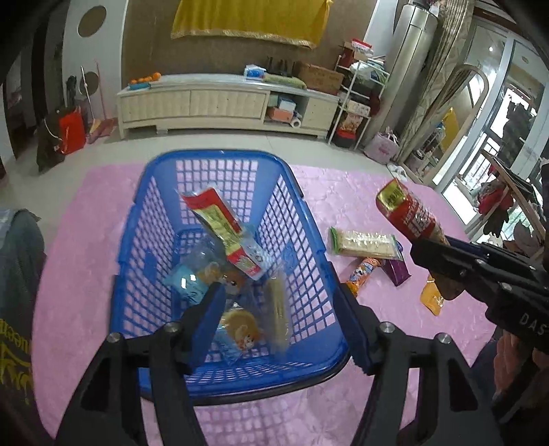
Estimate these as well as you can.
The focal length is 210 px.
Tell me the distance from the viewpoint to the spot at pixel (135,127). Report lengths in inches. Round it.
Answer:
43 inches
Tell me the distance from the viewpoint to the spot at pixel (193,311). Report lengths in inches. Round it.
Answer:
3 inches
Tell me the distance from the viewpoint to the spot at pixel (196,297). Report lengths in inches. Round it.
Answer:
8 inches
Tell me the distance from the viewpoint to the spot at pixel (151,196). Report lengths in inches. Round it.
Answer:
8 inches
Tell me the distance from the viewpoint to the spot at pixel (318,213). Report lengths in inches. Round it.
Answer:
16 inches
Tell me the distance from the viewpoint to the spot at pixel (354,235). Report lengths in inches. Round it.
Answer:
14 inches
